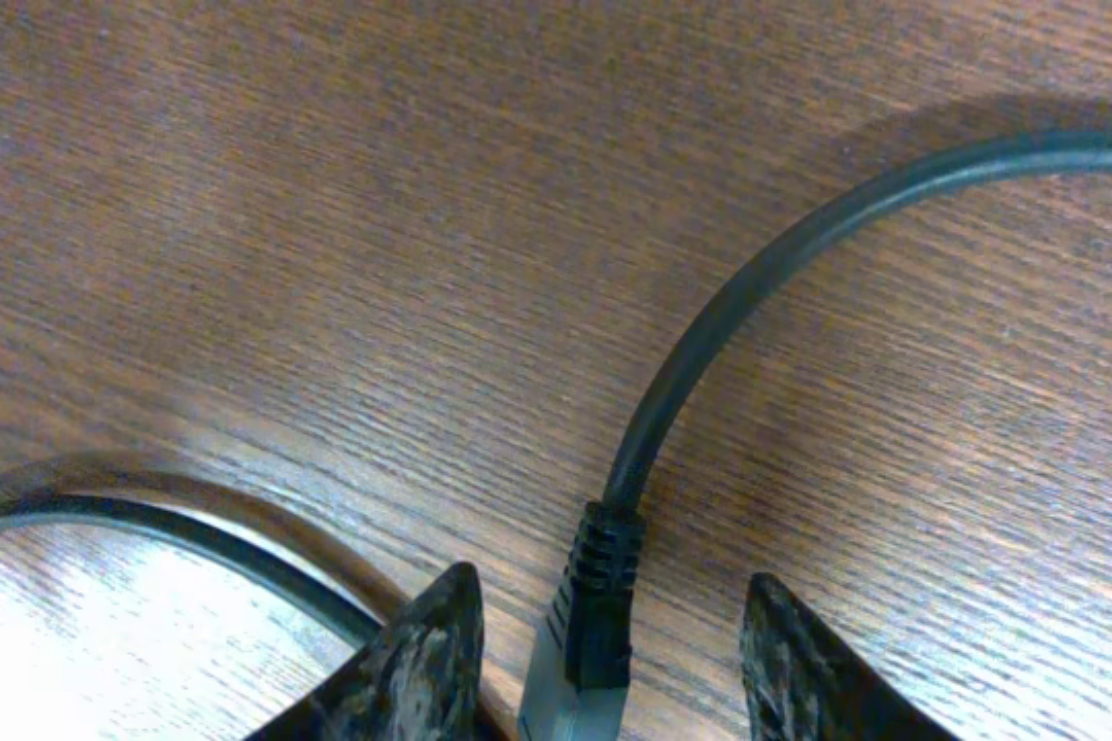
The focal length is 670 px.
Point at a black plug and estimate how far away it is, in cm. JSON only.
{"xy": [577, 680], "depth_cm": 9.8}
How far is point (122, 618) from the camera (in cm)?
13.9
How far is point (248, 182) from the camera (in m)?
0.126
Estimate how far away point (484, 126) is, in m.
0.115
